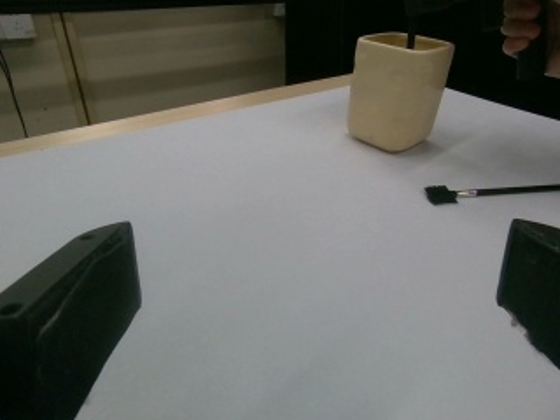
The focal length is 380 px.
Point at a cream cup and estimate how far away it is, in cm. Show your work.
Location: (398, 90)
Edges: (351, 84), (439, 99)
Size in pixels = √((439 − 351)² + (99 − 84)²) = 89 px
Real size ≈ 9.4 cm
Distance from the camera = focal length × real size / size in pixels = 380 × 9.4 / 89 = 40.1 cm
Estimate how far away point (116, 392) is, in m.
0.188
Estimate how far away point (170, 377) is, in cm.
19.7
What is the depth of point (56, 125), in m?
1.378
